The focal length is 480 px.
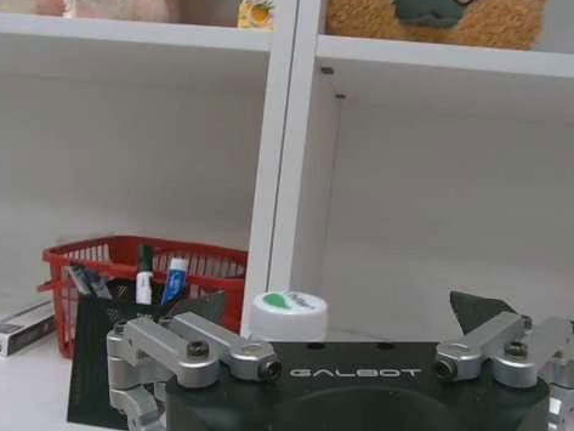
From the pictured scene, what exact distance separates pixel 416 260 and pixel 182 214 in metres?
0.325

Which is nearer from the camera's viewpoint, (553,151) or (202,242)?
(553,151)

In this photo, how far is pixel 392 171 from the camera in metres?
0.613

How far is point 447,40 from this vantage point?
42.9cm

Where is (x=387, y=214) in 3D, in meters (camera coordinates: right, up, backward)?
(0.132, 0.002, -0.620)

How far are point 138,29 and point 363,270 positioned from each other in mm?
396

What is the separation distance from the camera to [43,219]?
2.345 feet

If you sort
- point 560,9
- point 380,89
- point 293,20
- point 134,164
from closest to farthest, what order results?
point 293,20
point 380,89
point 560,9
point 134,164

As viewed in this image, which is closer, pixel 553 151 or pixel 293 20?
pixel 293 20

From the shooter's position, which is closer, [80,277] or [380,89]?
[80,277]

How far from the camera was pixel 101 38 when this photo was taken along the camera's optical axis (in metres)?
0.420

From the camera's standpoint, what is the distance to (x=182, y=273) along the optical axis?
461mm

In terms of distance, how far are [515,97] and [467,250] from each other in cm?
22.4

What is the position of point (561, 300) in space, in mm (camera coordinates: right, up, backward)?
(347, -108, -584)

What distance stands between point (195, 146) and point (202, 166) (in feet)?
0.098

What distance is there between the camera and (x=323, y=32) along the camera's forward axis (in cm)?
40.8

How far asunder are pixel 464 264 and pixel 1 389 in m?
0.522

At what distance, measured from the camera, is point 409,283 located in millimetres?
622

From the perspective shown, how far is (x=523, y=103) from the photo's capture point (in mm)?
468

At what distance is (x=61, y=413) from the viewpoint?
0.431m

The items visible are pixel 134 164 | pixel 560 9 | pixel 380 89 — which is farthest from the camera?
pixel 134 164

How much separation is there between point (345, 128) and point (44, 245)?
1.541 feet

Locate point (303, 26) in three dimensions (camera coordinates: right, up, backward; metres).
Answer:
(0.014, 0.157, -0.386)
